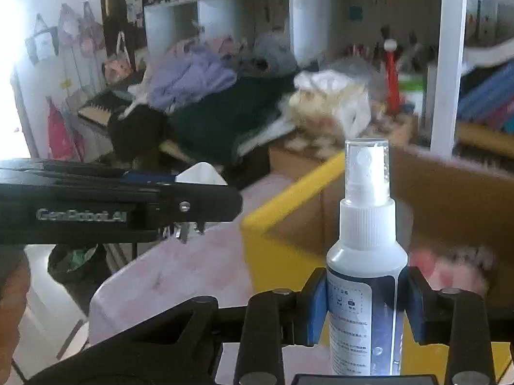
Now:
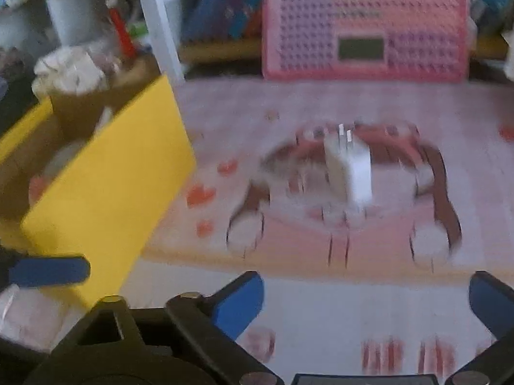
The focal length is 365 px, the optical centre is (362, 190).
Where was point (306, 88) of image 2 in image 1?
out of view
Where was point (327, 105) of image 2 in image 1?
out of view
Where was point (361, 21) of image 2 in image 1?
out of view
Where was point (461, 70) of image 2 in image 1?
out of view
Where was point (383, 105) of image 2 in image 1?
out of view
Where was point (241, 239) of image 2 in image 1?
out of view
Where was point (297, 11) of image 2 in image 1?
out of view
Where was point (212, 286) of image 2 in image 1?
out of view
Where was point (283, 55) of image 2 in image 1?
out of view
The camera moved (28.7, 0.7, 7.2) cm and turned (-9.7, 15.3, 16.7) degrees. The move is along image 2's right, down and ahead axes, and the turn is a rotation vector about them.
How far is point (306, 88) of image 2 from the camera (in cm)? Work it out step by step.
Same point in image 1: out of view, so can't triangulate
Depth: about 51.4 cm
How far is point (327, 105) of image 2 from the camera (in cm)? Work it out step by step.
Same point in image 1: out of view, so can't triangulate
Depth: about 47.5 cm
